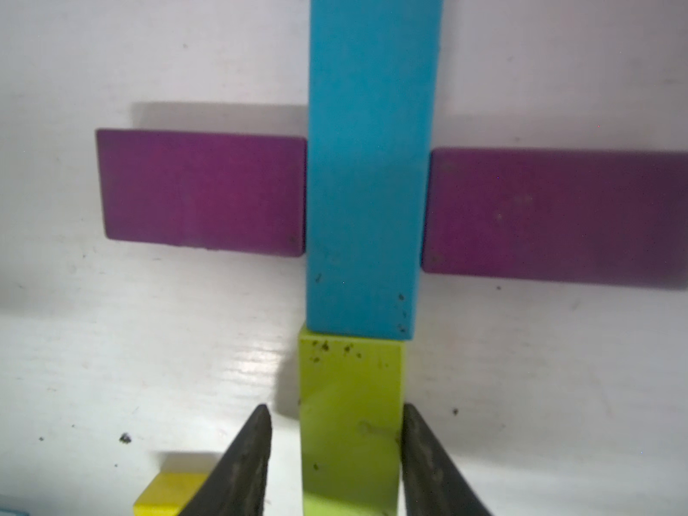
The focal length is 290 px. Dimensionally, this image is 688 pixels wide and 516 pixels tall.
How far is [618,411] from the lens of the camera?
85mm

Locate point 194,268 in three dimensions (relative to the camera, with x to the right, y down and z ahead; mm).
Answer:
(-46, 3, 86)

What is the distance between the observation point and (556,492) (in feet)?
0.302

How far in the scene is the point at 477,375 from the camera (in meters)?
0.086

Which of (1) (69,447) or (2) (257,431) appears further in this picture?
(1) (69,447)

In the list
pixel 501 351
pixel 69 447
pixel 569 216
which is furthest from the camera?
pixel 69 447

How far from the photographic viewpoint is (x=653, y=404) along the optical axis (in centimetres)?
8.4

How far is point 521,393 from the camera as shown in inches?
3.40

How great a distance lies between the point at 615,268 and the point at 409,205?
45mm

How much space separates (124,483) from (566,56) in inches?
7.33

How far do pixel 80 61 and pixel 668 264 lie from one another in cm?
14.8

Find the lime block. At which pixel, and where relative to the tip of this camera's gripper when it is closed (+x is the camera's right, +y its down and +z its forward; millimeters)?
(349, 402), offset (6, -15, -20)

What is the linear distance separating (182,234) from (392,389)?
6.3 cm

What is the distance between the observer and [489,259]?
2.55 inches

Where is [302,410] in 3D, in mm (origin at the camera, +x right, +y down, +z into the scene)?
(-11, 38, 76)

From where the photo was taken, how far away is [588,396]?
0.085 m

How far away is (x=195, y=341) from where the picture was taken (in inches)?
3.59
